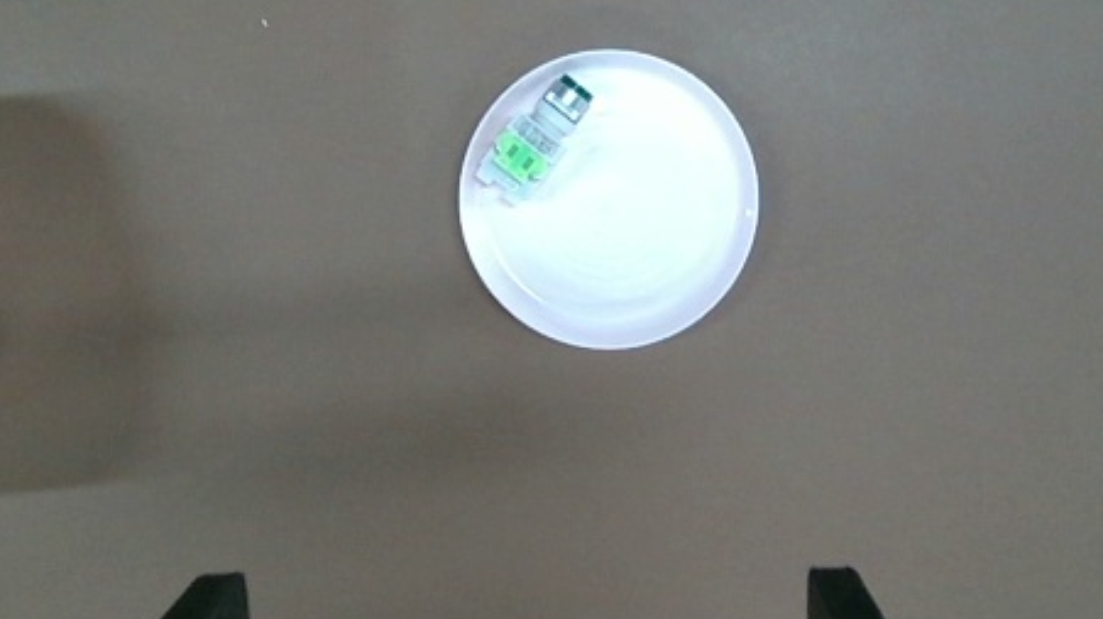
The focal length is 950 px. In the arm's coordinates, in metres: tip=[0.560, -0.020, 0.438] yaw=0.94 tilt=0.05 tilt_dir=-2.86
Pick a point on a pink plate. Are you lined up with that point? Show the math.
Pink plate: pixel (637, 255)
Going straight down, the gripper lands at: (599, 280)
Gap right in the picture ≈ 0.023 m
Gap up in the picture ≈ 0.016 m
Picture right, in the arm's axes = (cos(yaw), sin(yaw)) = (cos(0.94), sin(0.94)) = (0.590, 0.808)
Picture up, in the arm's axes = (-sin(yaw), cos(yaw)) = (-0.808, 0.590)
Move = gap right * picture right + gap up * picture up = 0.023 * (0.590, 0.808) + 0.016 * (-0.808, 0.590) = (0.001, 0.028) m
Goal = tip + move = (0.560, -0.020) + (0.001, 0.028) = (0.561, 0.008) m
Distance to move = sqrt(0.001^2 + 0.028^2) = 0.028 m
Lined up (within 0.02 m)? 0.028 >= 0.02, so no
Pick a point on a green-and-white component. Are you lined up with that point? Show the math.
Green-and-white component: pixel (536, 140)
Going straight down, the gripper lands at: (599, 280)
Gap right in the picture ≈ -0.036 m
Gap up in the picture ≈ 0.088 m
Picture right, in the arm's axes = (cos(yaw), sin(yaw)) = (cos(0.94), sin(0.94)) = (0.590, 0.808)
Picture up, in the arm's axes = (-sin(yaw), cos(yaw)) = (-0.808, 0.590)
Move = gap right * picture right + gap up * picture up = -0.036 * (0.590, 0.808) + 0.088 * (-0.808, 0.590) = (-0.092, 0.023) m
Goal = tip + move = (0.560, -0.020) + (-0.092, 0.023) = (0.468, 0.003) m
Distance to move = sqrt((-0.092)^2 + 0.023^2) = 0.095 m
Lined up (within 0.02 m)? 0.095 >= 0.02, so no
